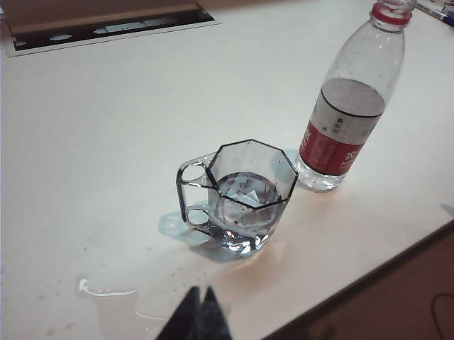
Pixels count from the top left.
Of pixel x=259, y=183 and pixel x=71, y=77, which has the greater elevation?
The one that's higher is pixel x=259, y=183.

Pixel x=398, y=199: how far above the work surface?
Pixel x=398, y=199 is 0 mm above the work surface.

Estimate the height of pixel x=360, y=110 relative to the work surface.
Pixel x=360, y=110 is 130 mm above the work surface.

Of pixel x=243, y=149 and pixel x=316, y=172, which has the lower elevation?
Of pixel x=243, y=149 and pixel x=316, y=172, pixel x=316, y=172 is lower.

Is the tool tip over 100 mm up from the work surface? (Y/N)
Y

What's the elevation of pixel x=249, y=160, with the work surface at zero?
Pixel x=249, y=160 is 82 mm above the work surface.

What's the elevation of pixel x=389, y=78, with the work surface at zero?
Pixel x=389, y=78 is 165 mm above the work surface.

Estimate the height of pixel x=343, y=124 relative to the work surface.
Relative to the work surface, the height of pixel x=343, y=124 is 109 mm.

